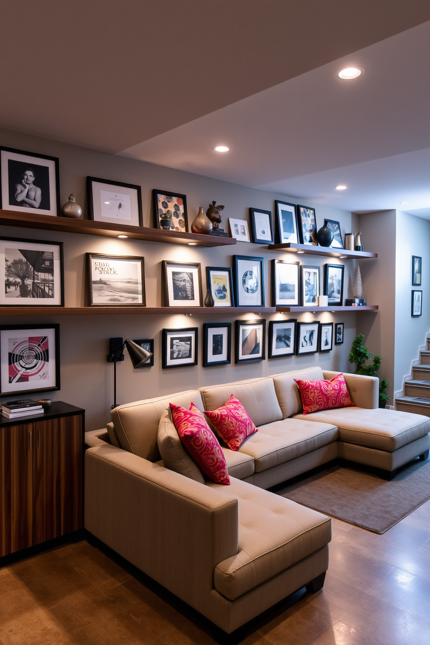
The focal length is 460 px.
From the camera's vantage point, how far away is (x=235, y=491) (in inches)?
108

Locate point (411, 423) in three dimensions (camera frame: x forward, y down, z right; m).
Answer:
(4.30, 0.95, 1.85)

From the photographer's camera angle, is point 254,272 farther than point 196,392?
Yes

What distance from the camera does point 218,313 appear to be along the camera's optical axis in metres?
4.40

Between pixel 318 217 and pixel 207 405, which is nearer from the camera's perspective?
pixel 207 405

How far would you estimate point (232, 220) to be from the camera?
4509 millimetres

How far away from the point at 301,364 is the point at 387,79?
366 centimetres

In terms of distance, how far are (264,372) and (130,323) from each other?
1866mm

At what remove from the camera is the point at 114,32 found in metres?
1.81

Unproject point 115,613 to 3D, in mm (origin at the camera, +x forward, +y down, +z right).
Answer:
(2263, 1445, -493)

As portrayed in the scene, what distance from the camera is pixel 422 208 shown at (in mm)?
6088

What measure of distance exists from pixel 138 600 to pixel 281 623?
2.42 feet

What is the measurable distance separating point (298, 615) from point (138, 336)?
2.24 metres

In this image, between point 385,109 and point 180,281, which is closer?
point 385,109

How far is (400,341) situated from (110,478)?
16.1 ft

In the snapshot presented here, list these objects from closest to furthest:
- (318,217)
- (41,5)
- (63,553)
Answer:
(41,5) < (63,553) < (318,217)

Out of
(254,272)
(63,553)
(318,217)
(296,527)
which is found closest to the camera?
(296,527)

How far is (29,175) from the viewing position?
3.02 m

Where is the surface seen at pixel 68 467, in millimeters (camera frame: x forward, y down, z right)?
(2900, 920, -932)

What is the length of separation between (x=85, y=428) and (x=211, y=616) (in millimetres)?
1690

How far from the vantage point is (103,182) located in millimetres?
3418

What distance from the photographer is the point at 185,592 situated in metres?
2.19

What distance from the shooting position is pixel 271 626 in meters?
2.20
